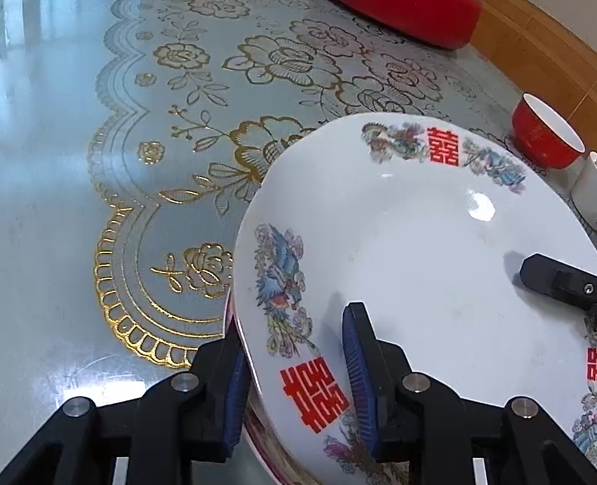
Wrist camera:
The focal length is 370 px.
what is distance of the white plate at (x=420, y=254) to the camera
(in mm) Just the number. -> 164
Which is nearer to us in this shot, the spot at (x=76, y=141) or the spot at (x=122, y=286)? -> spot at (x=122, y=286)
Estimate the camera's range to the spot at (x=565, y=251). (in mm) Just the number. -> 166
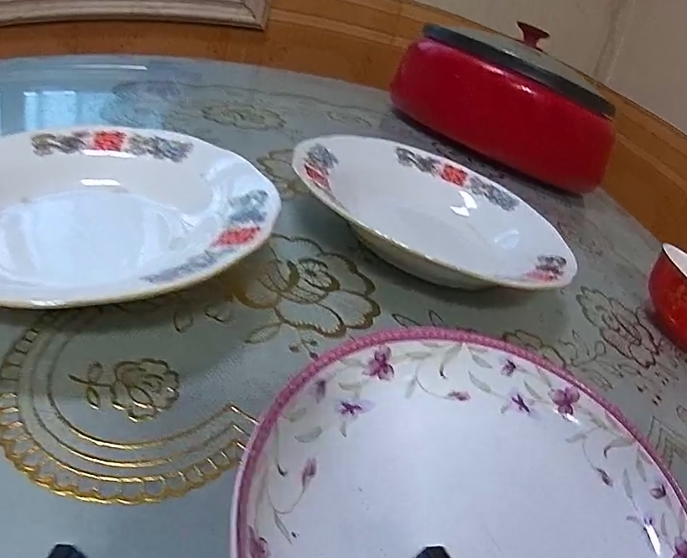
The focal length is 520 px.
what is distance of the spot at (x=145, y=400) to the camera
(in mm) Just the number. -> 183
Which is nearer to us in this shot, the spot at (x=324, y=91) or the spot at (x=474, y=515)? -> spot at (x=474, y=515)
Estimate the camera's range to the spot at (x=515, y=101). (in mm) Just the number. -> 578
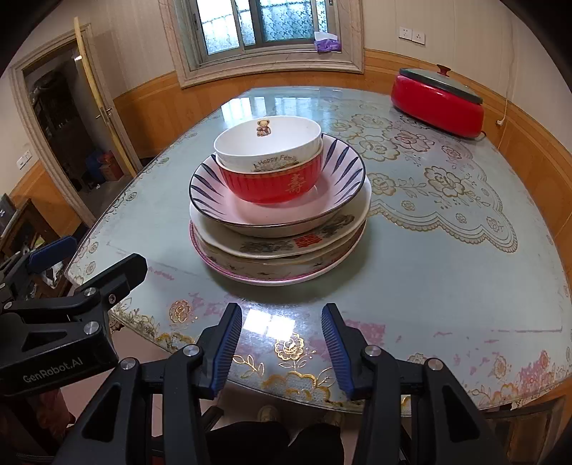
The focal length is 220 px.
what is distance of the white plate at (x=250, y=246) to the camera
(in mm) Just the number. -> 173
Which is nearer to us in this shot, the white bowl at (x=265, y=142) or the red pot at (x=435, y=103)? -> white bowl
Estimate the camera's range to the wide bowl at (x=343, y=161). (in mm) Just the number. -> 220
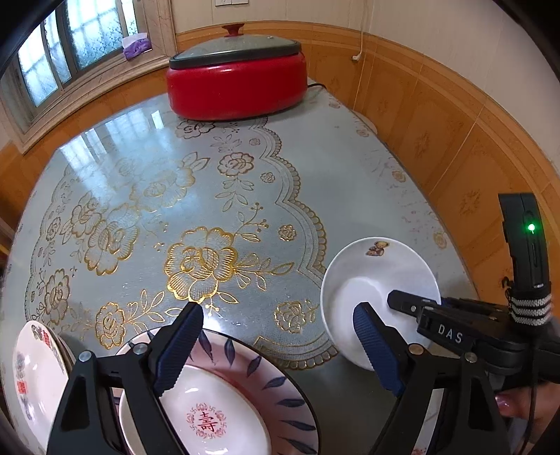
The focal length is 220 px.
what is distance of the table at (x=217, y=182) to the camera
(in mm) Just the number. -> 282
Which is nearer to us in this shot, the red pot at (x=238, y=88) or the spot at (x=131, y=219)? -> spot at (x=131, y=219)
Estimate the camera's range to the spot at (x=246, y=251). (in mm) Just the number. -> 233
